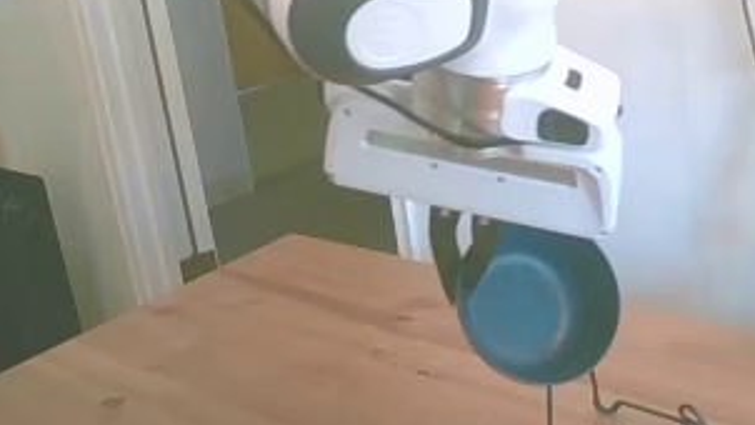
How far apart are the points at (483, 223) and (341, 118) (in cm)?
12.1
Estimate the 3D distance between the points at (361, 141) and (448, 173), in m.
0.06
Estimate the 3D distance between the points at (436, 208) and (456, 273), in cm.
5.8
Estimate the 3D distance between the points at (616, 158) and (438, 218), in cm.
13.7
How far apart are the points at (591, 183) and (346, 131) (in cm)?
16.4
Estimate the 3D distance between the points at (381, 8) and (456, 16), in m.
0.04
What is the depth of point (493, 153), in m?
0.63
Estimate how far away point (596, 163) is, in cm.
60.2
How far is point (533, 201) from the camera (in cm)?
64.0
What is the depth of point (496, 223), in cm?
66.8
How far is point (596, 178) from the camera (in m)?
0.61
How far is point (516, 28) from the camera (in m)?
0.56
